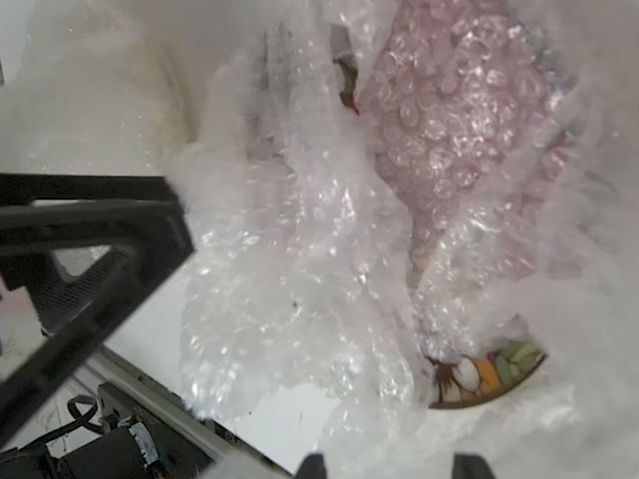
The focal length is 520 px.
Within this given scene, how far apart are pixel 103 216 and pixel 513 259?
0.378ft

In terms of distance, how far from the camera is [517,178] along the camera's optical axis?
14.2 centimetres

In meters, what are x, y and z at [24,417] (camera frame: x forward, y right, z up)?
(0.147, -0.073, -0.041)

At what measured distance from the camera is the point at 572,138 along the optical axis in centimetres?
13.6

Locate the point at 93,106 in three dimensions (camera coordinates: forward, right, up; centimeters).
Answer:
(30.1, -12.2, 7.0)

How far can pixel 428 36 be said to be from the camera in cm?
14.4

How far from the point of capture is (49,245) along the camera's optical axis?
145mm

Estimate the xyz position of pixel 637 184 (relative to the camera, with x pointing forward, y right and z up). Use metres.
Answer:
(0.138, 0.090, 0.015)

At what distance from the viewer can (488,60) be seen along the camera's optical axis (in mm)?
139

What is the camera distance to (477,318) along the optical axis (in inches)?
6.32

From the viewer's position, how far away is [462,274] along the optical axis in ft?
0.509

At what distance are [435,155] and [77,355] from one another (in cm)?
11.0

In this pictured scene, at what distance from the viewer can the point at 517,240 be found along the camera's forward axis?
0.149 metres

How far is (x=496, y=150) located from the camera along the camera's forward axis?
5.59 inches
